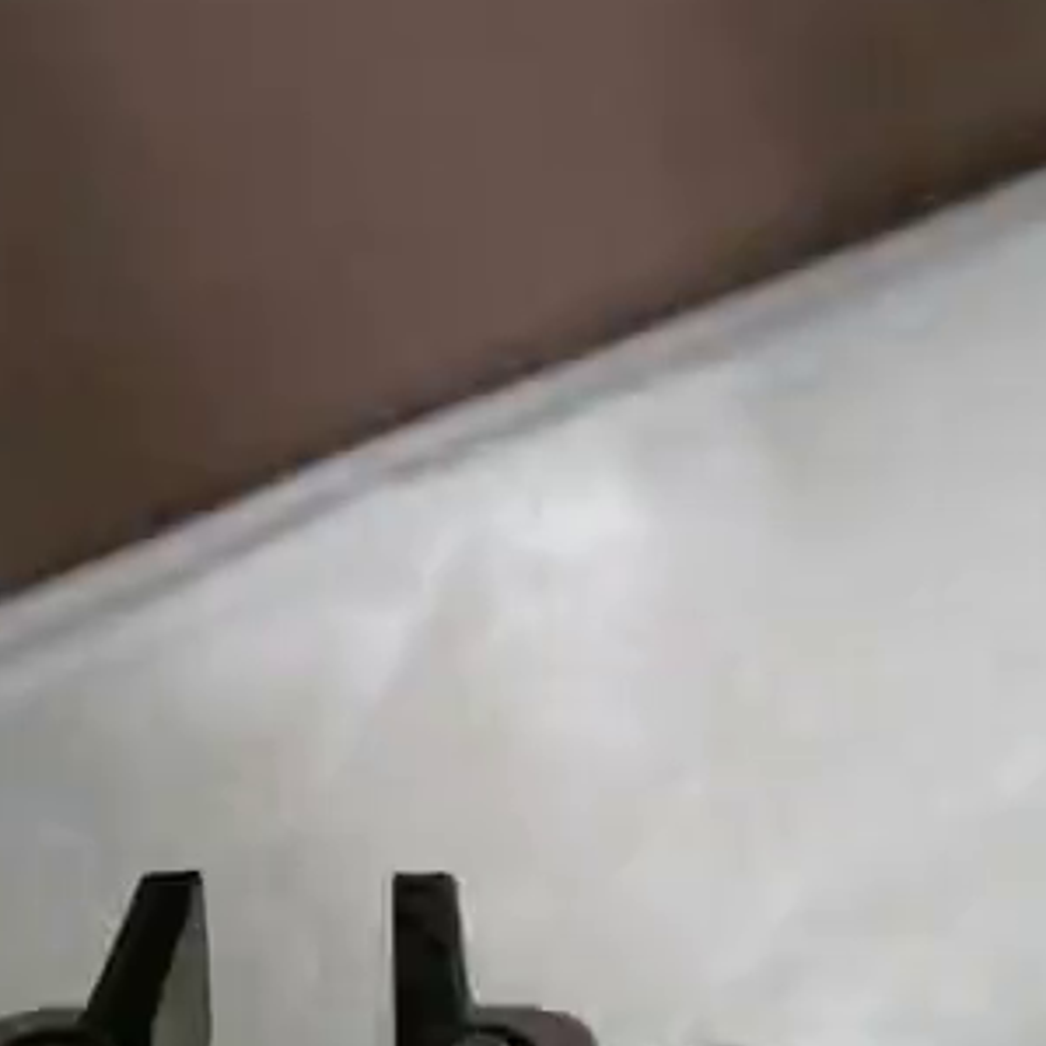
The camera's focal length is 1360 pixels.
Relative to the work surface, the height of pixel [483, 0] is 0.0 cm.
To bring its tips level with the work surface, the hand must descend 12.7 cm.
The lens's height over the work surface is 25.7 cm.
